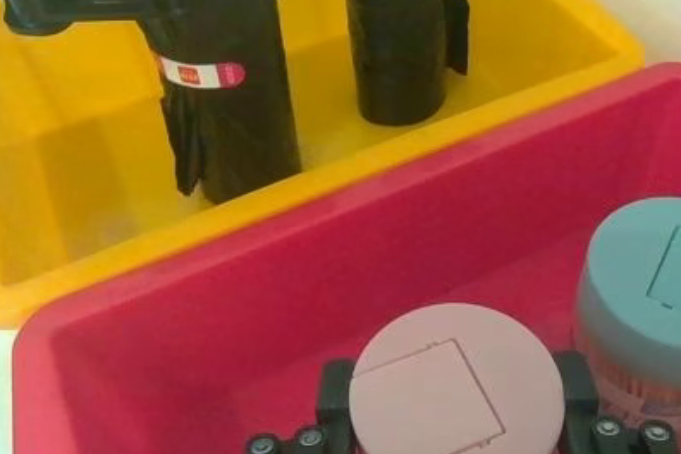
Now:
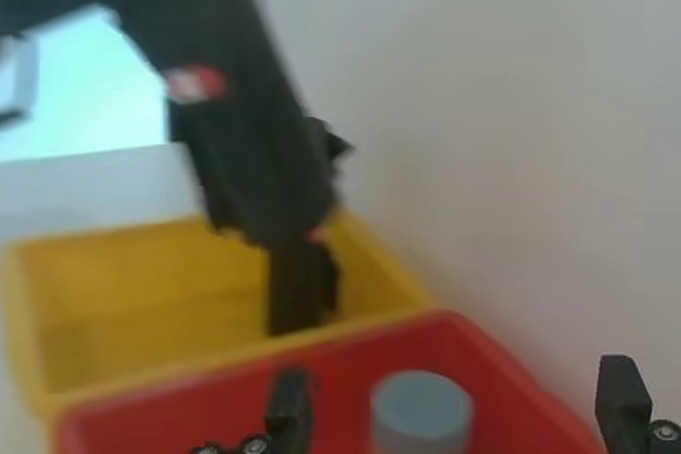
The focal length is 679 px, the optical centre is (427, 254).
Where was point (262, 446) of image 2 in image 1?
on the gripper
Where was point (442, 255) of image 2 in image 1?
out of view
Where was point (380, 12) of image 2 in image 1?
out of view
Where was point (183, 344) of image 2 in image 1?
hidden
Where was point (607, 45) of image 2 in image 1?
out of view
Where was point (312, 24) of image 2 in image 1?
out of view
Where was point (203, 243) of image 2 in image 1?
out of view
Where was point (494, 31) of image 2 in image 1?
out of view
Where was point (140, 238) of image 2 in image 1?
out of view
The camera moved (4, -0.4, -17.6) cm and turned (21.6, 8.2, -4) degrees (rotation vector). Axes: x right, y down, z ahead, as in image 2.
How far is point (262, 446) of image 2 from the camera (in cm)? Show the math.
Same point in image 1: it moves with the camera, so can't triangulate
Depth by eye ~ 14.7 cm
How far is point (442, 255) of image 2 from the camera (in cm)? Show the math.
Same point in image 1: out of view, so can't triangulate
Depth by eye ~ 50.4 cm
